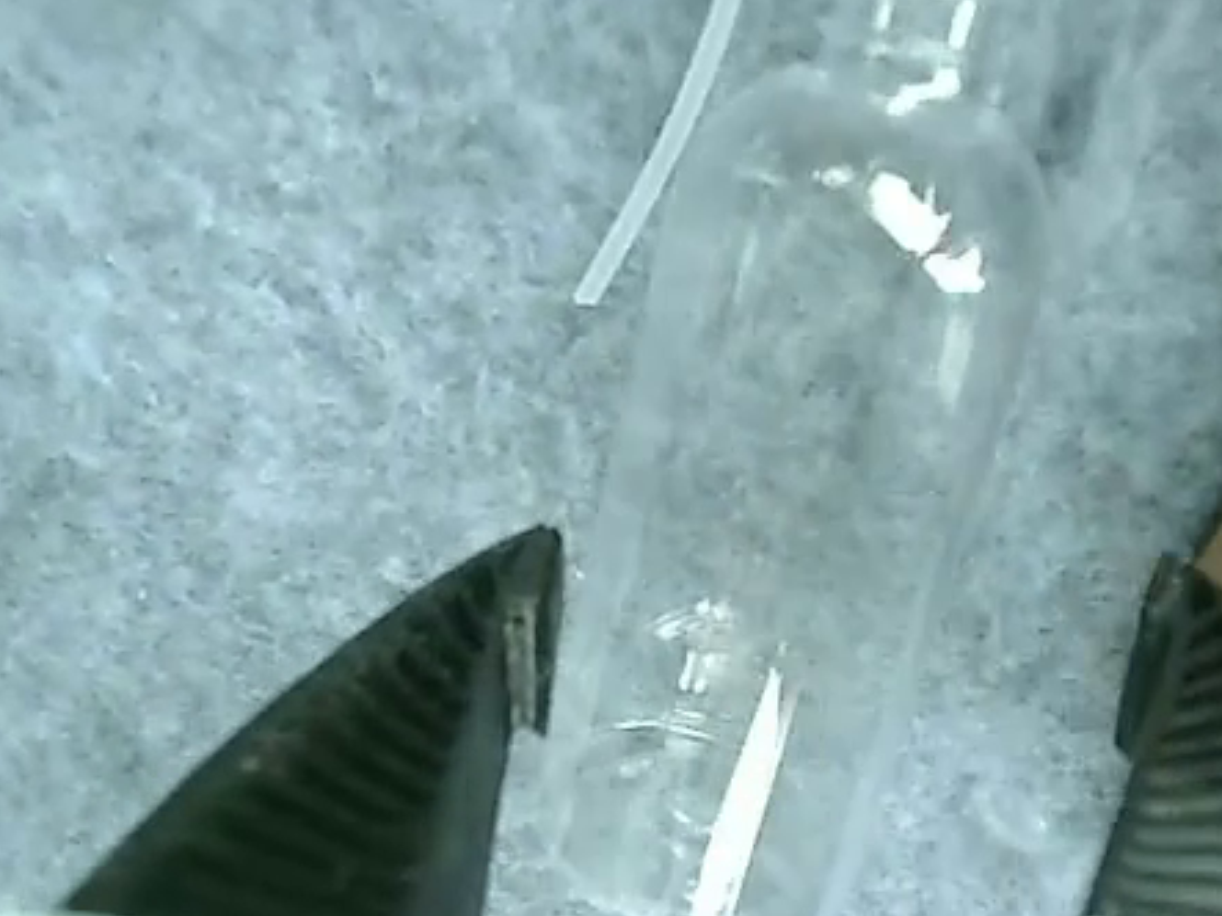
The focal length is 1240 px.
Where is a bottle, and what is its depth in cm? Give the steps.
Position in the image: (853, 227)
Opposite edges: (630, 385), (983, 474)
Size in the image = √((983 - 630)² + (474 - 385)²) = 364 px
Real size ≈ 4.8 cm
Depth = focal length · real size / size in the image = 1240 · 4.8 / 364 = 16.4 cm
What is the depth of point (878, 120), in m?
0.147
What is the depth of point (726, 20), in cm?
14.3
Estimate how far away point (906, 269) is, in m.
0.153
